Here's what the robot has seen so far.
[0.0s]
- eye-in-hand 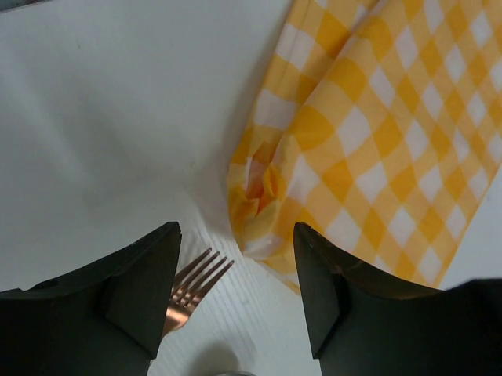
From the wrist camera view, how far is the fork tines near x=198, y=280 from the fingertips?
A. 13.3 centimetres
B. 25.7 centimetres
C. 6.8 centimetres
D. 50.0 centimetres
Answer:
C.
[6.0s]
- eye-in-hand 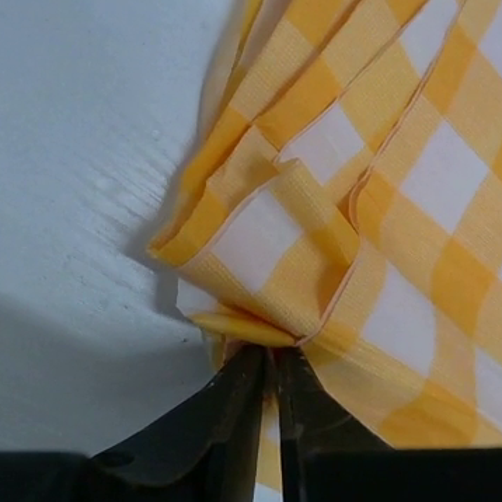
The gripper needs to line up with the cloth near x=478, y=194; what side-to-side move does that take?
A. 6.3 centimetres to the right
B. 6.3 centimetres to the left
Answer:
A.
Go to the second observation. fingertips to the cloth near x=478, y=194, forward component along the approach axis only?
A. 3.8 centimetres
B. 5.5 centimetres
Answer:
B.
